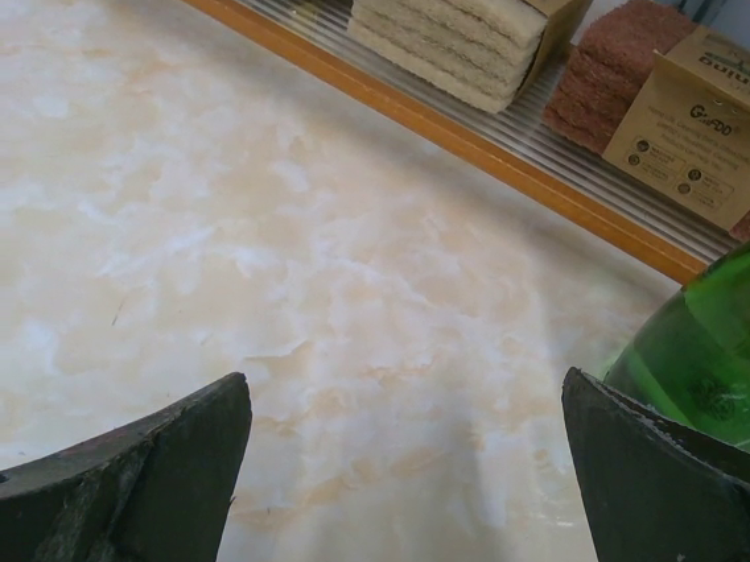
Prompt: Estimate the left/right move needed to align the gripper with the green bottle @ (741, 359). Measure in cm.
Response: right by 9.8

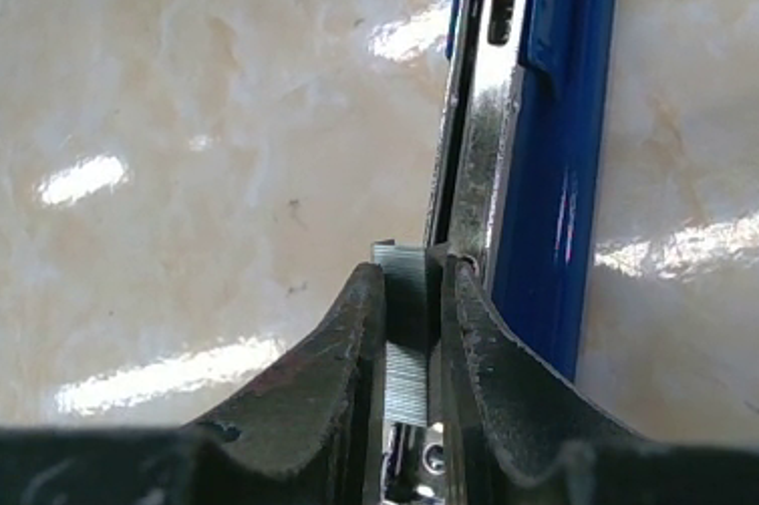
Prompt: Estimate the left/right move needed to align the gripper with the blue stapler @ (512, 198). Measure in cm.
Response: right by 1.9

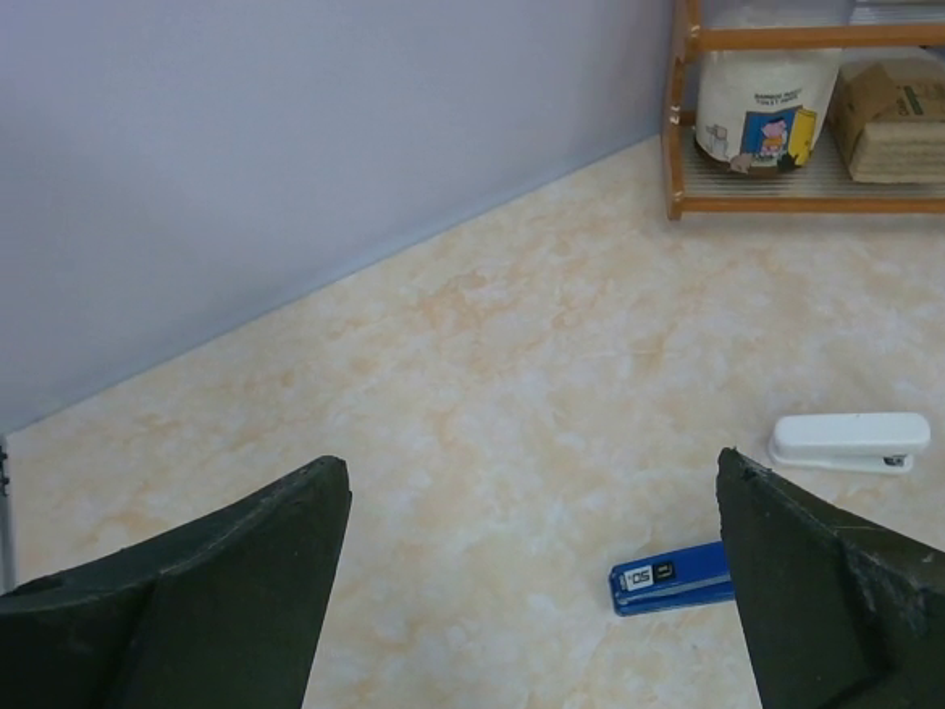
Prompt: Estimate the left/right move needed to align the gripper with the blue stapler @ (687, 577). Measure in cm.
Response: right by 10.6

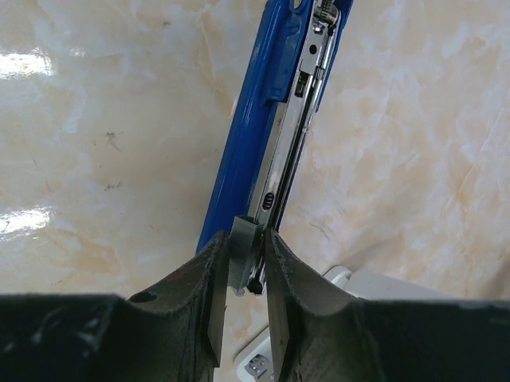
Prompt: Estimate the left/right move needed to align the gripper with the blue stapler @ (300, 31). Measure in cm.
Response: right by 2.3

